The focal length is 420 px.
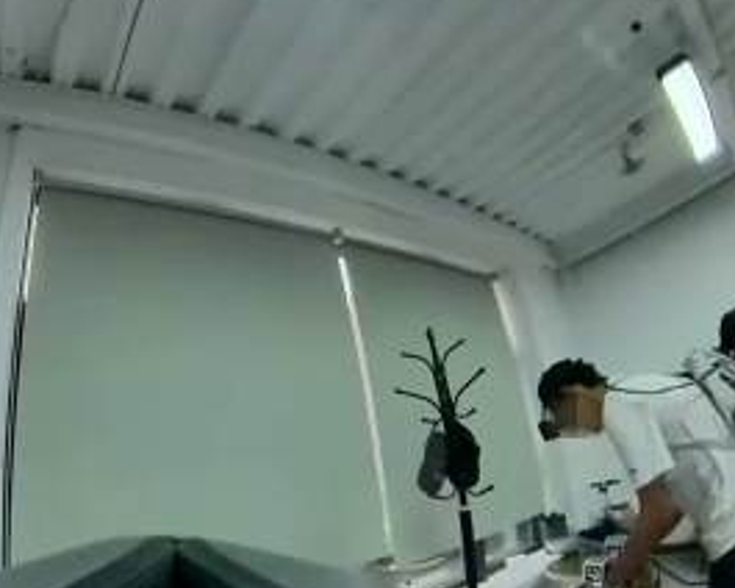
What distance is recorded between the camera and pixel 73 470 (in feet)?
3.691

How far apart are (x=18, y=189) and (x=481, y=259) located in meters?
3.248

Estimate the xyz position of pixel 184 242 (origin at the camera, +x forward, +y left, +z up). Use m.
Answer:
(1.878, 0.849, 0.264)

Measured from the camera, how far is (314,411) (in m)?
1.971

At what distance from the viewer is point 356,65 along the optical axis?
6.502 feet

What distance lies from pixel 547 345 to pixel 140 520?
3296mm

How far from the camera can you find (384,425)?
2.254 metres

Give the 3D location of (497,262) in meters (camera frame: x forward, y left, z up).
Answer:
(3.781, -1.096, 0.269)

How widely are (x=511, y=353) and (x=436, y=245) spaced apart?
1.101 metres

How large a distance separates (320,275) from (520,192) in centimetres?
187.6

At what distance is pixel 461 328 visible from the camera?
317.5 cm

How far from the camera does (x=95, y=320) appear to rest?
141.1 centimetres

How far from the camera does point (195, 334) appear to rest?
67.21 inches

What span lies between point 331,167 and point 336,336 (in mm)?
966

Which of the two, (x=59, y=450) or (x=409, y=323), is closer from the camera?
(x=59, y=450)

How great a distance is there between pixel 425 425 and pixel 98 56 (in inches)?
99.29

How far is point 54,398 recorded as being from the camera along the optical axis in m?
1.176

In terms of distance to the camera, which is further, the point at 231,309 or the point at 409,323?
the point at 409,323

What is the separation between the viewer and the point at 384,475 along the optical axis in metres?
2.114

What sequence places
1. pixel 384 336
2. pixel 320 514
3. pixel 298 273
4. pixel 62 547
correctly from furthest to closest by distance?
pixel 384 336 → pixel 298 273 → pixel 320 514 → pixel 62 547

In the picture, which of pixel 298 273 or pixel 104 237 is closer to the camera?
pixel 104 237

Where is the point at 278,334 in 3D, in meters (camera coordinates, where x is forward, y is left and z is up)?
(2.022, 0.417, -0.194)

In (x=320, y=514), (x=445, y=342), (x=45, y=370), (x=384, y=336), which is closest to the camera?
(x=45, y=370)
